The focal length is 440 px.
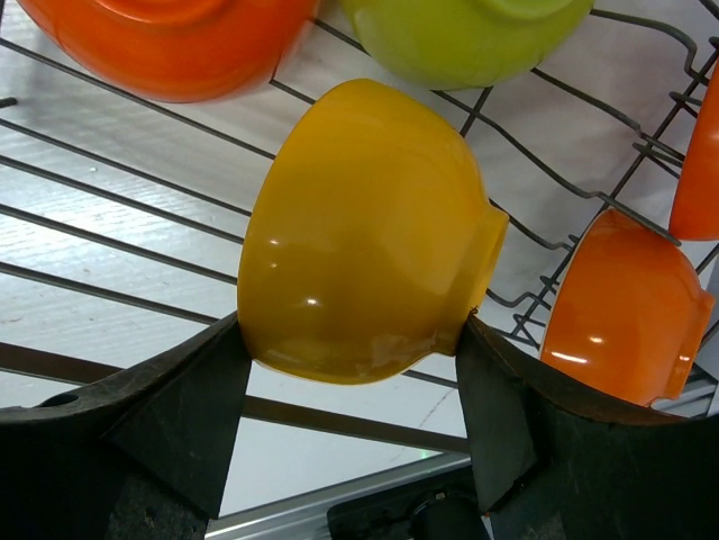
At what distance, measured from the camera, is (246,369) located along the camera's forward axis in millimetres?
141

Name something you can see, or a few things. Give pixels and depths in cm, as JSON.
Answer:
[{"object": "yellow-orange bowl", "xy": [361, 236], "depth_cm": 11.4}]

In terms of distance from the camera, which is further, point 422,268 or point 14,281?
point 14,281

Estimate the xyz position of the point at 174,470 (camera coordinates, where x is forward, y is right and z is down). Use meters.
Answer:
(0.090, -0.040, 0.042)

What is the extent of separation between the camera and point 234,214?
0.235 metres

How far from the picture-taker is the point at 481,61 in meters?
0.159

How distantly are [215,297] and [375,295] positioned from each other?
0.167m

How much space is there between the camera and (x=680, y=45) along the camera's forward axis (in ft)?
0.801

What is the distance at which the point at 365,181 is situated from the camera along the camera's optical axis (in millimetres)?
115

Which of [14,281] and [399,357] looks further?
[14,281]

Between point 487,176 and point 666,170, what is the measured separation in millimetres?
124

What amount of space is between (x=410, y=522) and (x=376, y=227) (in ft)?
1.189

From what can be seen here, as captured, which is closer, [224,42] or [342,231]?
[342,231]

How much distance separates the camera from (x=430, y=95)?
22.5cm

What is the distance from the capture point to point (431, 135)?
127 millimetres

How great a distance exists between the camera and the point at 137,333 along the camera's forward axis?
0.256 m

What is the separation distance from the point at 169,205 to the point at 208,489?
0.158 m

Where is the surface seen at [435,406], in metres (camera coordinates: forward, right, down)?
(0.347, 0.053, 0.109)
